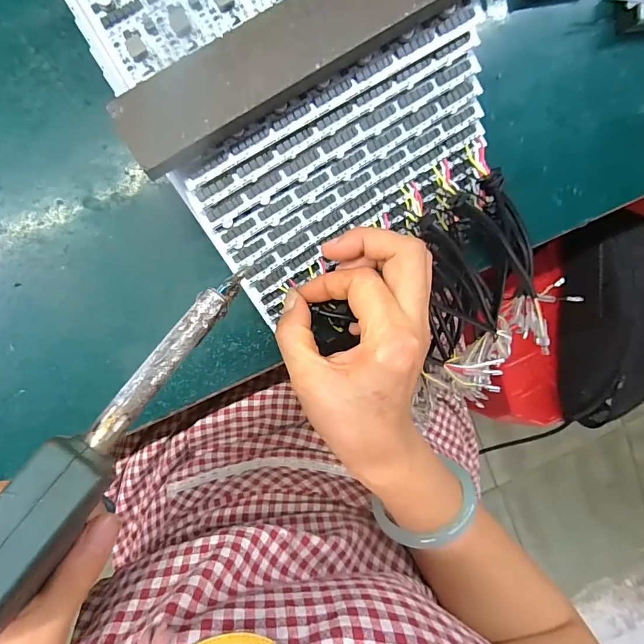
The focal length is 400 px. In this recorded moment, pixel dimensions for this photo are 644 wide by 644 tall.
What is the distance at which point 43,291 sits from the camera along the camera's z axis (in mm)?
241

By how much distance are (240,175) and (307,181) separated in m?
0.039

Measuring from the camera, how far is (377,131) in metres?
0.225

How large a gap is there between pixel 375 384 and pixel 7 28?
0.981 feet

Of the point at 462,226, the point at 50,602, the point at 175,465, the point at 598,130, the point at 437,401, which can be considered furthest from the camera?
the point at 437,401

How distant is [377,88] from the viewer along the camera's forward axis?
21.2 cm

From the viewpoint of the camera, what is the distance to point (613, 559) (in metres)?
1.342

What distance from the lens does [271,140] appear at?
0.661ft

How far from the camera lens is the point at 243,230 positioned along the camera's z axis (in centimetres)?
22.1

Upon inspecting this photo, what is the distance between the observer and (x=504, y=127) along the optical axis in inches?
11.44

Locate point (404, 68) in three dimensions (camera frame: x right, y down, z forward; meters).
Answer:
(0.041, -0.131, 0.212)

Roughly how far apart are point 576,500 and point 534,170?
4.359 feet

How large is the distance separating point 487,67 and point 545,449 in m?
1.213

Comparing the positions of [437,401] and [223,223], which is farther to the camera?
[437,401]

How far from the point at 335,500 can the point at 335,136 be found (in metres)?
0.263

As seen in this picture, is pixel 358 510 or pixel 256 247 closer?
pixel 256 247

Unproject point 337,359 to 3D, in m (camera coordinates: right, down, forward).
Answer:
(0.007, 0.020, 0.218)

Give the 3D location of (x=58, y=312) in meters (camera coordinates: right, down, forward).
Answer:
(-0.176, -0.006, 0.246)

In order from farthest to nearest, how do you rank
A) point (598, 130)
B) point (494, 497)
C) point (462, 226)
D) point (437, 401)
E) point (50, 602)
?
point (494, 497) > point (437, 401) > point (598, 130) > point (462, 226) > point (50, 602)

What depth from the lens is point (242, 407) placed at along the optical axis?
36.4 cm

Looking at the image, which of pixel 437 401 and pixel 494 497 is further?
pixel 494 497

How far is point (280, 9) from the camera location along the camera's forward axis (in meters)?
0.175

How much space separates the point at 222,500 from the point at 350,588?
135mm
